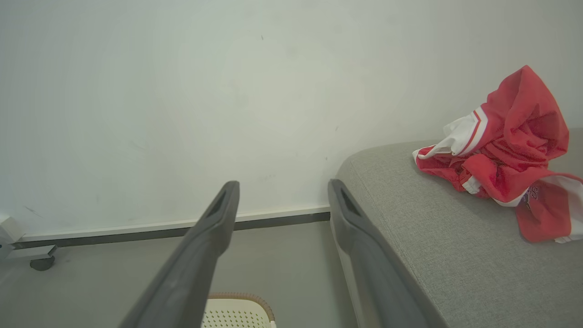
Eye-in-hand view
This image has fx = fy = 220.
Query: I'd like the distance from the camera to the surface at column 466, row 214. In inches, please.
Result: Along the camera's viewing axis, the surface at column 466, row 214 is 12.4 inches out.
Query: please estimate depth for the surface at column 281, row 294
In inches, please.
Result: Looking through the camera, the surface at column 281, row 294 is about 23.7 inches away.
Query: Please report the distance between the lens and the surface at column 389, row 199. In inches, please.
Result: The scene depth at the surface at column 389, row 199 is 15.4 inches.
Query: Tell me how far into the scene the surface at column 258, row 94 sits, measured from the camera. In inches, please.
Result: From where the picture was taken, the surface at column 258, row 94 is about 23.2 inches away.
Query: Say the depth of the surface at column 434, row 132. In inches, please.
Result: The surface at column 434, row 132 lies at roughly 26.0 inches from the camera.
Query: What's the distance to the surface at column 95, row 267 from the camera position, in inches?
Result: The scene depth at the surface at column 95, row 267 is 28.5 inches.
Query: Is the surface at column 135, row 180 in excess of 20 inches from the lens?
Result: Yes
